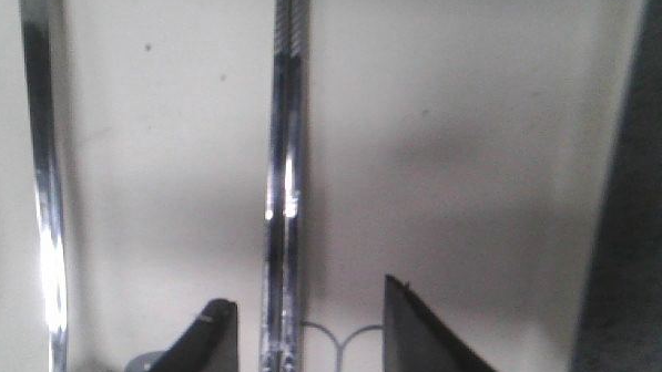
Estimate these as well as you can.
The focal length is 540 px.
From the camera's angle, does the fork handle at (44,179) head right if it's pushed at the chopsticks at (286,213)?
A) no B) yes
B)
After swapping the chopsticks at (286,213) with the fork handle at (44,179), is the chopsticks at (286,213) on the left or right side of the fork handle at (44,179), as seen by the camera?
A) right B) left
B)
